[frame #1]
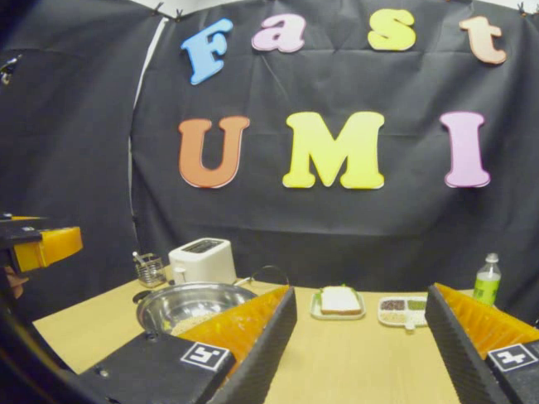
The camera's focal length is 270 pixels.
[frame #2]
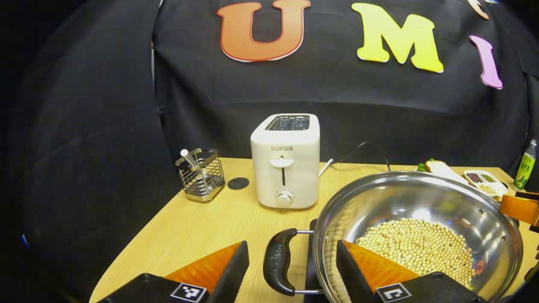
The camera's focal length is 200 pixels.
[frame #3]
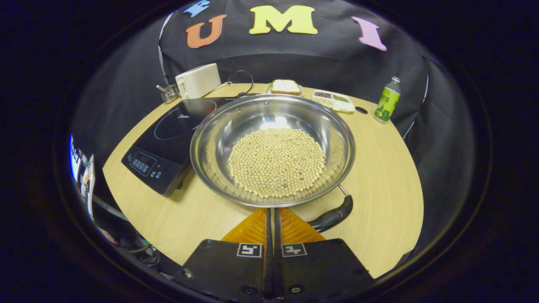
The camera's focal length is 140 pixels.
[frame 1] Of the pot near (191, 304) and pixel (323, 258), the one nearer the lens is the pot near (191, 304).
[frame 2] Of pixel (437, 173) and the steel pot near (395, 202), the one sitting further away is pixel (437, 173).
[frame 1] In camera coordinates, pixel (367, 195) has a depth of 87.0 centimeters.
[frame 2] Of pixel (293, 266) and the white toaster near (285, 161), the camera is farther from the white toaster near (285, 161).
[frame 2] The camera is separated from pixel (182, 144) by 65.2 centimeters.
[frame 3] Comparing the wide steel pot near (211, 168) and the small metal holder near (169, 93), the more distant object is the small metal holder.
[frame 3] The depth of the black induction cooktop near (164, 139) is 24.6 centimeters.
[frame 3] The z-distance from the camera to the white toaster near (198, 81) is 43.2 centimeters.
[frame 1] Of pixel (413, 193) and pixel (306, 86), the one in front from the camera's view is pixel (413, 193).
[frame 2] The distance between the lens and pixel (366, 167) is 49.3 centimeters.
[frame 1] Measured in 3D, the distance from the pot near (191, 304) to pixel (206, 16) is 129.1 centimeters.
